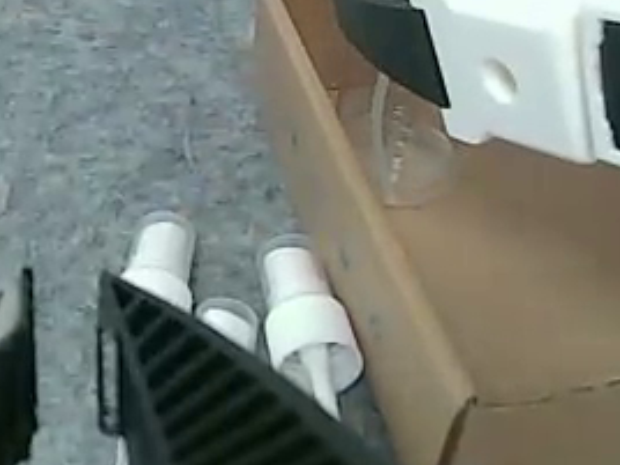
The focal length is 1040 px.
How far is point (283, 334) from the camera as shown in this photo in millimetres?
260

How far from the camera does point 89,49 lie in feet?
1.147

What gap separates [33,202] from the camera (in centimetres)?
30.6

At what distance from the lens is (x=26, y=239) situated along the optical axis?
0.980 ft

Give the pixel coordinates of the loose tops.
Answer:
(276, 308)
